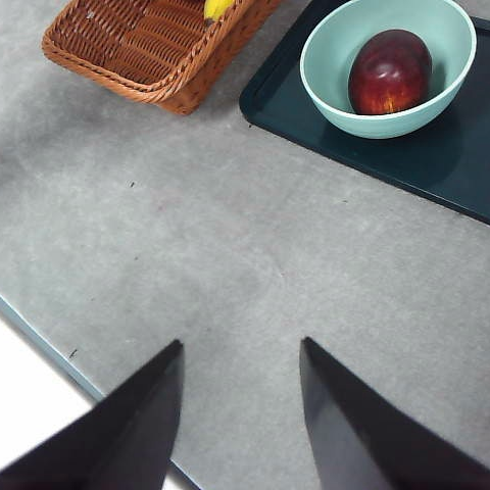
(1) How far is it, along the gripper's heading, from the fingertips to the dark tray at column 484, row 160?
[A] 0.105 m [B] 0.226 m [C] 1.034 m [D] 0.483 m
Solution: [B] 0.226 m
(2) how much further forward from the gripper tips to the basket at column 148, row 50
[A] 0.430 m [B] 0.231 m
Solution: [A] 0.430 m
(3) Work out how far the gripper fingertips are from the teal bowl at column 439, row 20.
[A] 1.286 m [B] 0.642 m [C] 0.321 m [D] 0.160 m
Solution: [C] 0.321 m
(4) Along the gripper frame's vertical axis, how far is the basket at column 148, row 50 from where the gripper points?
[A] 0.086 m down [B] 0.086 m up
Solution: [B] 0.086 m up
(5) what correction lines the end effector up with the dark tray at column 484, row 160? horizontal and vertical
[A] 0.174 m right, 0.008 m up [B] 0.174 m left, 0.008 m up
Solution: [A] 0.174 m right, 0.008 m up
